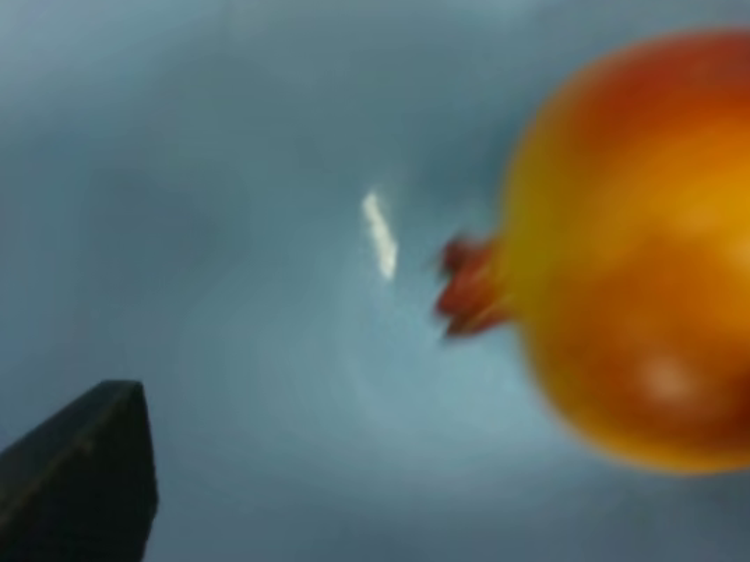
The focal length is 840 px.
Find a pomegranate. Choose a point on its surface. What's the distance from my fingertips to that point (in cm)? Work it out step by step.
Where the fingertips would meet: pixel (476, 448), depth ≈ 12.0 cm
Pomegranate: pixel (699, 255), depth ≈ 13.0 cm
Ahead = object depth − fingertip depth = 13.0 − 12.0 = 1.0 cm
Right of the fingertips ≈ 3.5 cm
Down from the fingertips ≈ -2.7 cm
Total distance = √(ahead² + right² + down²) = √(1.0² + 3.5² + (-2.7)²) = 4.5 cm
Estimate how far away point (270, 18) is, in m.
0.171
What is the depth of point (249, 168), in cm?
18.3
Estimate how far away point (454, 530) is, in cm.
18.7
